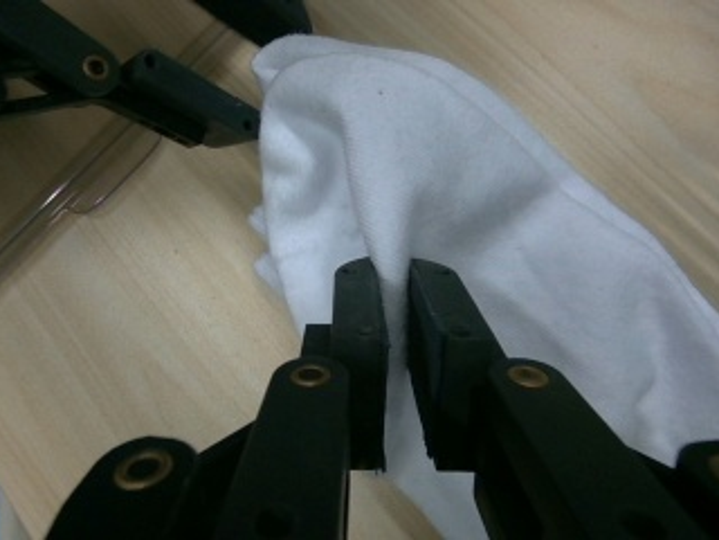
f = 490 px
For the surface at (708, 37) versus the surface at (97, 133), closer to the camera is the surface at (708, 37).
The z-distance from the camera to the surface at (499, 23) is 16.1 centimeters.
The surface at (681, 374) has a depth from the camera of 11.5 centimeters.
